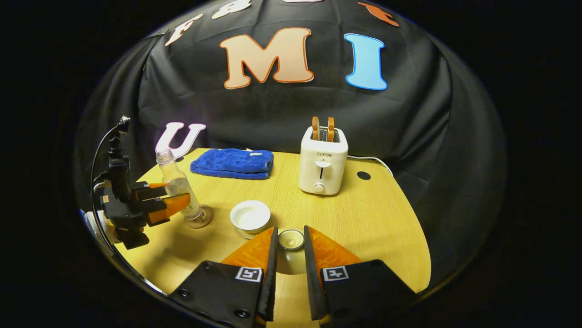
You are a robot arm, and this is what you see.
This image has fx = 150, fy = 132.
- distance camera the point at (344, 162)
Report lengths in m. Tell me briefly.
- The point at (344, 162) sits 0.365 meters from the camera.
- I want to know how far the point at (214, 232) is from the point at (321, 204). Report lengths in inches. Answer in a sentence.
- As the crow flies, the point at (214, 232) to the point at (321, 204) is 11.8 inches.
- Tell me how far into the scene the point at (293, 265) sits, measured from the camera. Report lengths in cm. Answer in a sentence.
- The point at (293, 265) has a depth from the camera of 10.8 centimeters.
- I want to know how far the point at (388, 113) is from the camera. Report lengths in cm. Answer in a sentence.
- The camera is separated from the point at (388, 113) by 44.7 centimeters.
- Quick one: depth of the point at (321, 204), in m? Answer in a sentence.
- The distance between the lens and the point at (321, 204) is 0.399 meters.
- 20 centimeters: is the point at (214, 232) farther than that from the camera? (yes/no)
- yes
